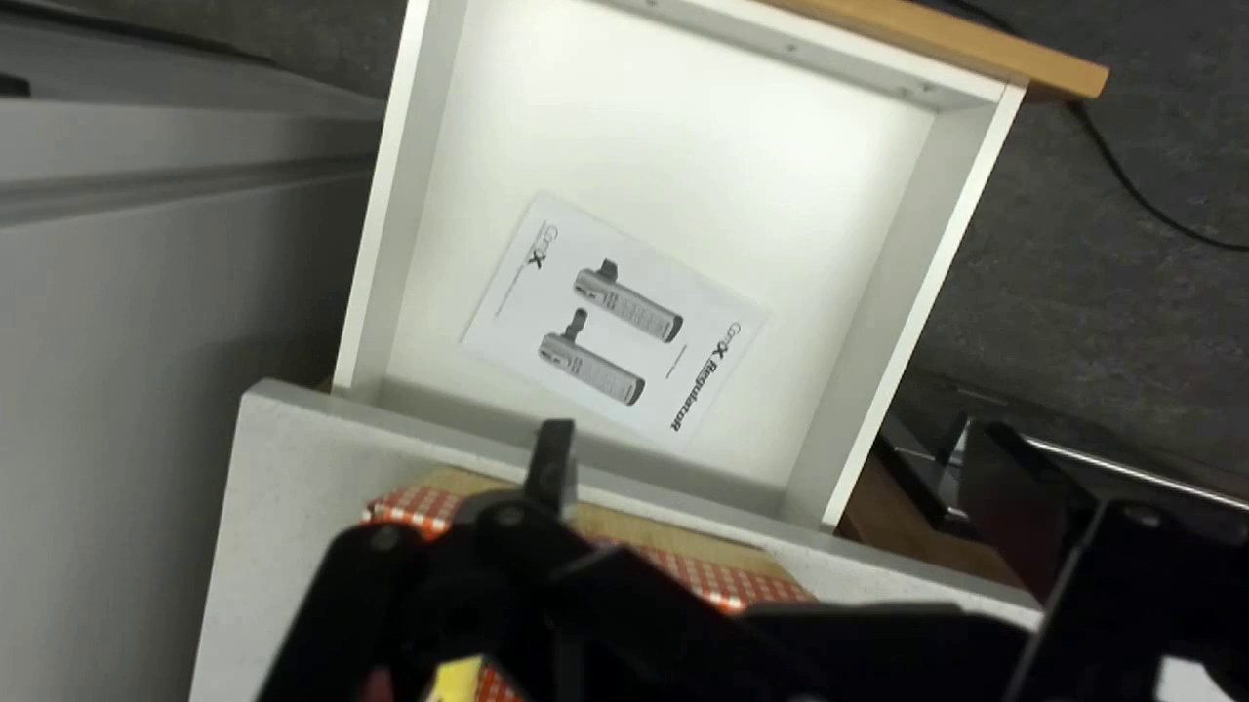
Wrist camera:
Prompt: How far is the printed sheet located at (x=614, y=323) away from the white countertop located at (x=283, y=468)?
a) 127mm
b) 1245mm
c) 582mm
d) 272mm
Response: d)

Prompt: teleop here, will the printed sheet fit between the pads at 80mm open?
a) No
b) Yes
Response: a)

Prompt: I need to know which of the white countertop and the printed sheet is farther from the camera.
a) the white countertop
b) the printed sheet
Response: b)

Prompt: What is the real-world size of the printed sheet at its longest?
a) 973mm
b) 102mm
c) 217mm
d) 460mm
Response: c)

